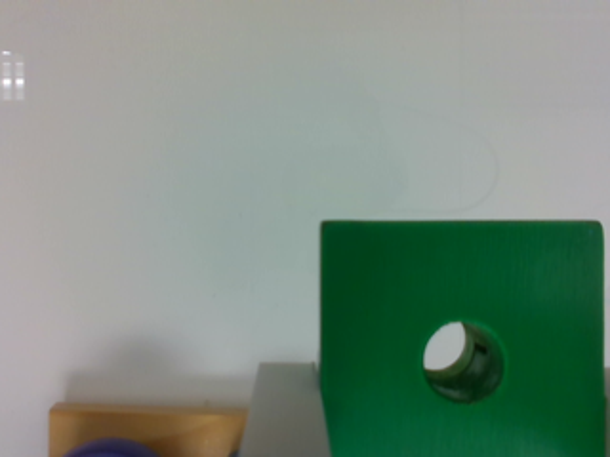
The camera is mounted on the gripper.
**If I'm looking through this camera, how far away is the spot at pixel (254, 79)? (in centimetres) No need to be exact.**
36 cm

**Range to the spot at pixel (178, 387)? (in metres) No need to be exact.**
0.37 m

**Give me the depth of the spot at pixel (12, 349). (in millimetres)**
369 mm

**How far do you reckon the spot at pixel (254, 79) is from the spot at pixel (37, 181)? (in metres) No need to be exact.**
0.15 m

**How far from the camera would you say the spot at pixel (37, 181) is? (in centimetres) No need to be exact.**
36 cm

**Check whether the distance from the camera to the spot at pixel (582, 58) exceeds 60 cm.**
No

